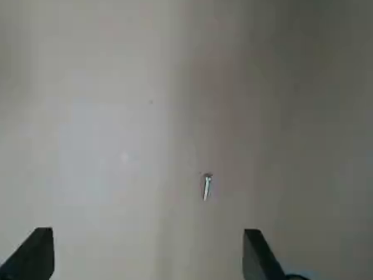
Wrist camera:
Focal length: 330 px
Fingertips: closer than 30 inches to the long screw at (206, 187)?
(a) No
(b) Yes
(b) Yes
